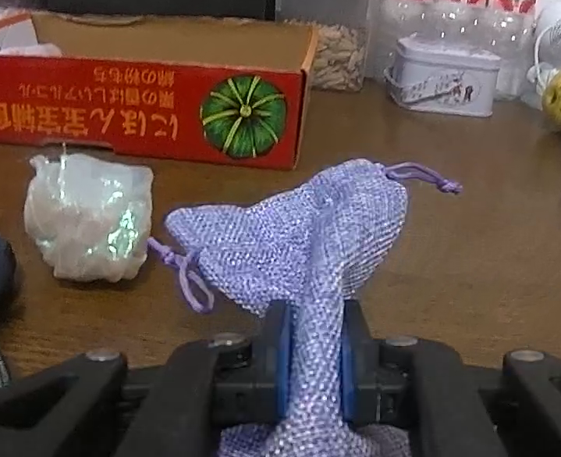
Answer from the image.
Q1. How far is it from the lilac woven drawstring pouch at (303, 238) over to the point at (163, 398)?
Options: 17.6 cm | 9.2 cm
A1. 9.2 cm

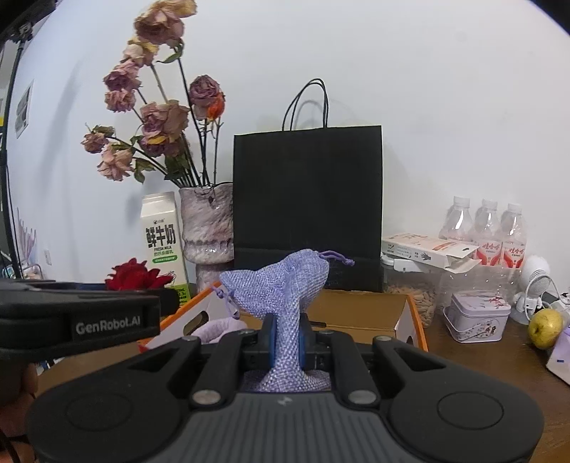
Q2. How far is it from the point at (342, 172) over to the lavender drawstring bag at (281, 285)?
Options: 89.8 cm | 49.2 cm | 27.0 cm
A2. 27.0 cm

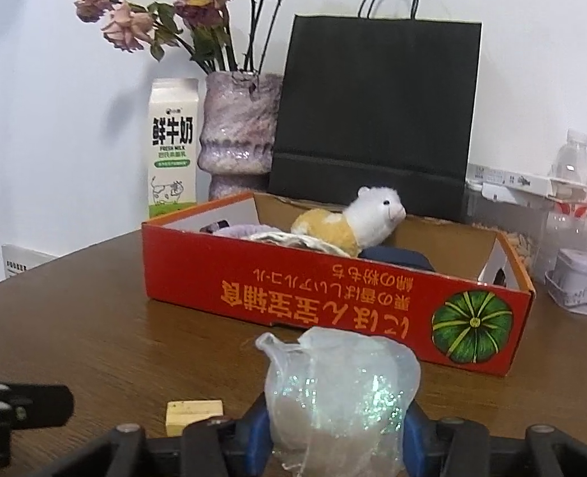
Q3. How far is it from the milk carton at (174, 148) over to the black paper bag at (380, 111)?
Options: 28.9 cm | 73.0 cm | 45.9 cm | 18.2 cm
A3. 28.9 cm

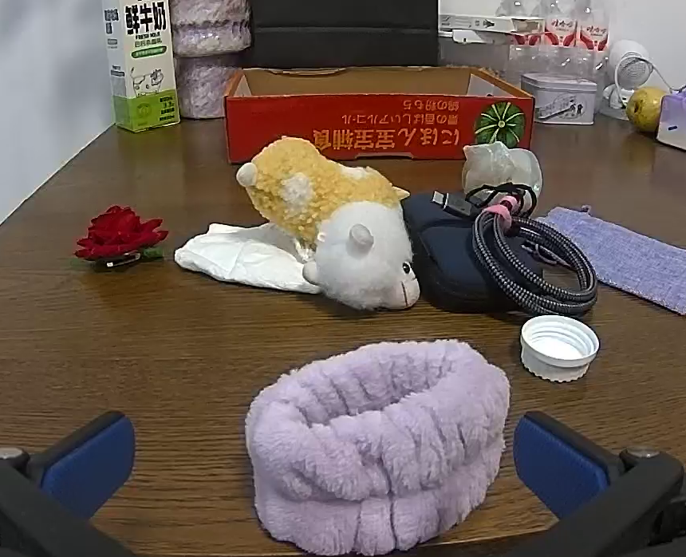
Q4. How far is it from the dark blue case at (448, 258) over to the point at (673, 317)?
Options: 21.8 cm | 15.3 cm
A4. 15.3 cm

